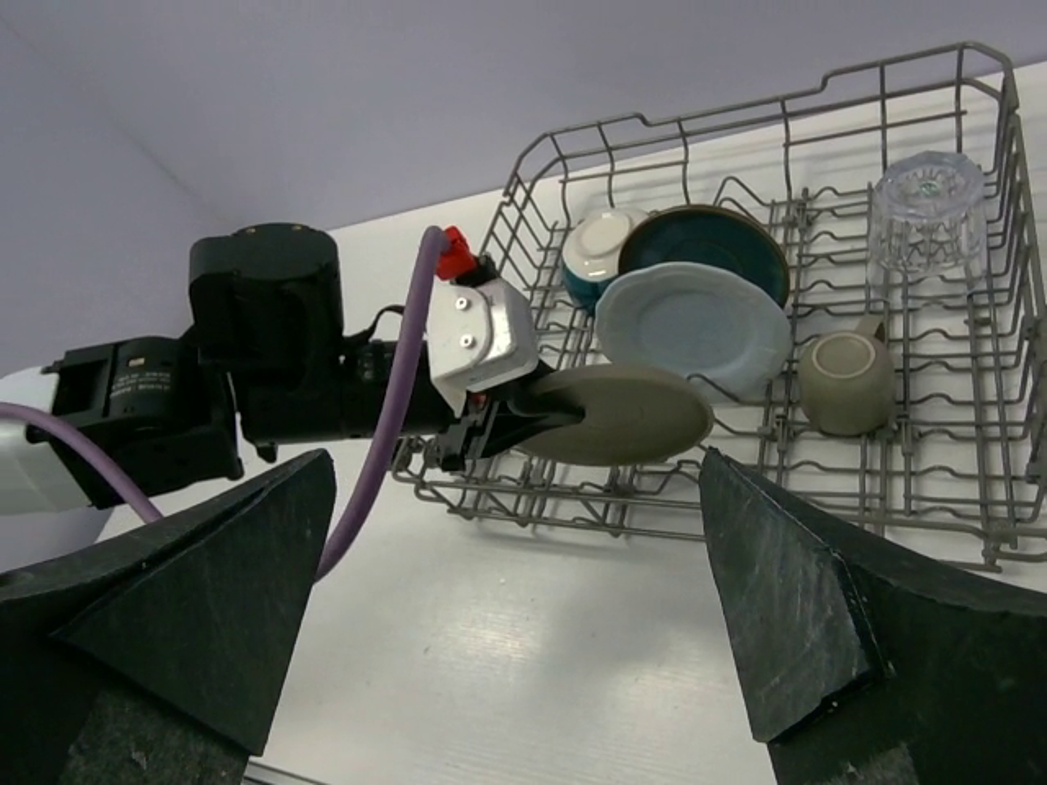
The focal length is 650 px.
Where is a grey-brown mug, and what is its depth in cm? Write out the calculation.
Position in the image: (844, 372)
Edges: (835, 333), (857, 434)
Span in the image = √((857 − 835)² + (434 − 333)²) = 103 px
True span ≈ 7.4 cm
Distance = focal length × true span / span in the image = 650 × 7.4 / 103 = 46.7 cm
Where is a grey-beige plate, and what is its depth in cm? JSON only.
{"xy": [645, 416], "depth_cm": 42.7}
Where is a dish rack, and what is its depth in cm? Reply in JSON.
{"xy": [951, 481], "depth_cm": 42.9}
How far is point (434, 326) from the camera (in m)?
0.300
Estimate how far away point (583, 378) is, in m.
0.394
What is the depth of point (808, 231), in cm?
59.8
